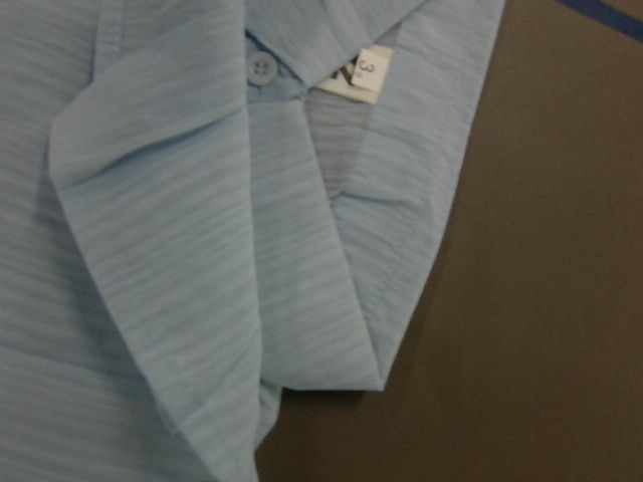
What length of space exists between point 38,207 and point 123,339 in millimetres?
49

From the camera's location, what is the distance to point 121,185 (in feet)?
0.47

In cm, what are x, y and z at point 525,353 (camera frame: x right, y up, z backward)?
(7.8, -4.4, -17.9)

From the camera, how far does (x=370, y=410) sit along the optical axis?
0.538 feet

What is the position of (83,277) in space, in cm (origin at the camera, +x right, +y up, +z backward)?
(-7.5, -1.2, -14.6)

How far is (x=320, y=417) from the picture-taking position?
0.16 m

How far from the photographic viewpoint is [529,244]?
18.5cm

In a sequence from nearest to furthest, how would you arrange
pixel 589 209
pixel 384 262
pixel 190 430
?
1. pixel 190 430
2. pixel 384 262
3. pixel 589 209

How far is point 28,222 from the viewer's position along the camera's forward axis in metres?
0.14

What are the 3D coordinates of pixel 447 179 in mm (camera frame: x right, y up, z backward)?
(48, 23, -179)

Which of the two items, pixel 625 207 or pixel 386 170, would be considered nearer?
pixel 386 170

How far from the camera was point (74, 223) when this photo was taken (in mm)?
143

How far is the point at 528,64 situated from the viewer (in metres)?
0.20

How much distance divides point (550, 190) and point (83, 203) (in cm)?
17.4

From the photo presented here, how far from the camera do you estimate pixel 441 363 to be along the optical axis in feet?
0.56

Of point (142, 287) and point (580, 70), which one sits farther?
point (580, 70)

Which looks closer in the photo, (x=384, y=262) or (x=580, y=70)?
(x=384, y=262)

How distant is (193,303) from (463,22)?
15.3 cm

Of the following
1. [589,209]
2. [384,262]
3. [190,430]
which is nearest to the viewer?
[190,430]

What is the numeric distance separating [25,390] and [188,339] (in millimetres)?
51

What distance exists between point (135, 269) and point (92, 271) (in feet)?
0.04

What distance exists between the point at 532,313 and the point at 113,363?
6.01 inches

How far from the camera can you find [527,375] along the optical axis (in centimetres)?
17.8
